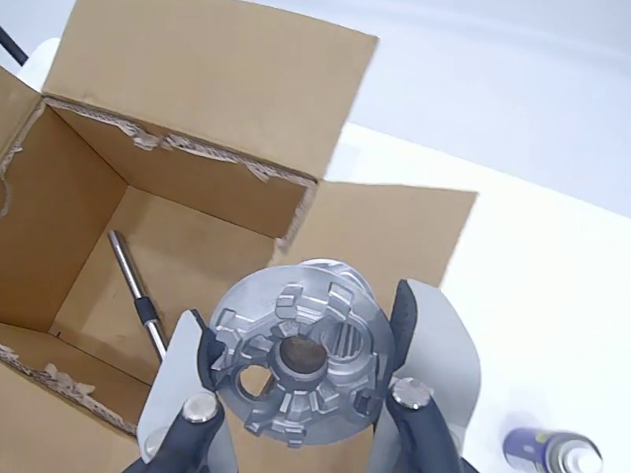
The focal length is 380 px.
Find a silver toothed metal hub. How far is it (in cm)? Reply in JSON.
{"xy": [300, 362], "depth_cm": 13.2}
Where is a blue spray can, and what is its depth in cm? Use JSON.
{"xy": [552, 456], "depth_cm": 29.2}
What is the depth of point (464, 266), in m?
0.43
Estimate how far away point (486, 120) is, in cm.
115.1
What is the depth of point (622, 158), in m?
1.07
